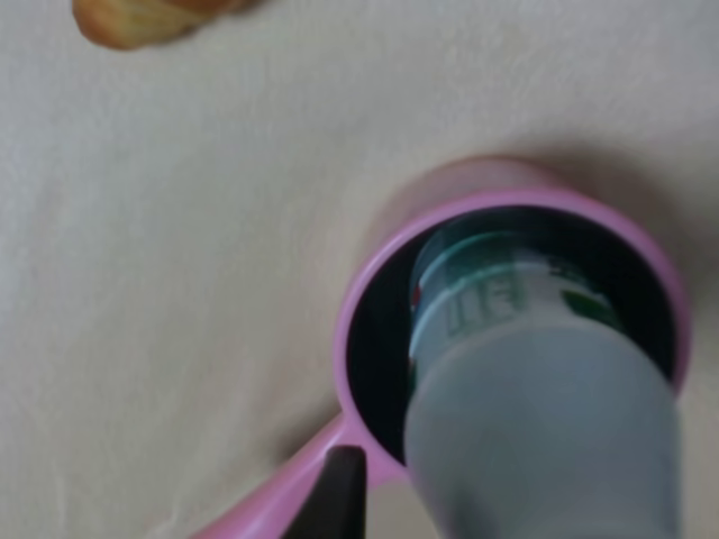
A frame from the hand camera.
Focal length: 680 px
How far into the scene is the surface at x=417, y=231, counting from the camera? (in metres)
0.151 metres or so.
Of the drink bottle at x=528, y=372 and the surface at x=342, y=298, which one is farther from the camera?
The surface at x=342, y=298 is deeper.
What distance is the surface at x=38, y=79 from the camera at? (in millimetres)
Depth: 193 millimetres.
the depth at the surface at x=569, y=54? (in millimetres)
It's roughly 179 millimetres from the lens.
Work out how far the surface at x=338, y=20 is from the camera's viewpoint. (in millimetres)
179 millimetres from the camera.
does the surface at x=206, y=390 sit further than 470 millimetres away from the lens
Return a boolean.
false
